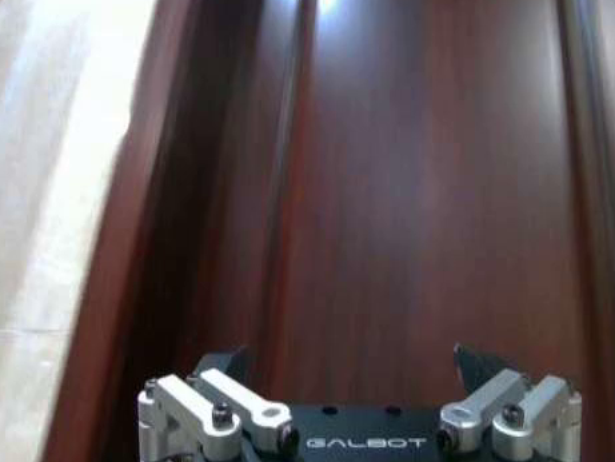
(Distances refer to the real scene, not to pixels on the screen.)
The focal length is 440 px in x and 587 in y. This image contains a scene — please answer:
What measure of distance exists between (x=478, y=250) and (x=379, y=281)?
7.1 cm

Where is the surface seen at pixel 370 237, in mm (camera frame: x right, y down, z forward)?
(49, 3, 327)

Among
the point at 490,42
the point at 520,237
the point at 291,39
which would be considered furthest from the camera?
the point at 291,39

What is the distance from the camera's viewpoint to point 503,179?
305 mm

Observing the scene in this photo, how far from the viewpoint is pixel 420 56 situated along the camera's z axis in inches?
14.21

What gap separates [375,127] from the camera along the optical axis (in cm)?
35.5

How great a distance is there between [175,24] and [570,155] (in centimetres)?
30.3

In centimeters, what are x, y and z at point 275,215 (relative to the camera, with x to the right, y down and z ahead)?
(-2.5, -1.0, 35.6)

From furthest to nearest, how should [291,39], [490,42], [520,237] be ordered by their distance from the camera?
[291,39] → [490,42] → [520,237]

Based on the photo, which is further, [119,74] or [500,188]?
[119,74]

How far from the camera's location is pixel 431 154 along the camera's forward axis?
13.06 inches

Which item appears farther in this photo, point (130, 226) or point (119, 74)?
point (119, 74)

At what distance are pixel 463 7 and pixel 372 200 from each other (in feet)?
0.501

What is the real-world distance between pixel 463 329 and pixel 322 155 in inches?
6.04

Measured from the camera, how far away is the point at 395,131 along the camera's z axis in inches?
13.71

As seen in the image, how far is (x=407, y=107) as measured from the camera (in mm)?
352

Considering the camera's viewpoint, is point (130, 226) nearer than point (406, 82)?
Yes

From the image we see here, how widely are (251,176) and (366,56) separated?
128 mm

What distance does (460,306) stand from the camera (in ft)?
0.950

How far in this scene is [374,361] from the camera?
298 mm

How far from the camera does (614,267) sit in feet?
0.858

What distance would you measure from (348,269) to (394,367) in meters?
0.064

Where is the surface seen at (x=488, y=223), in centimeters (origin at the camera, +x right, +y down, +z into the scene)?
(12.9, -0.4, 29.9)
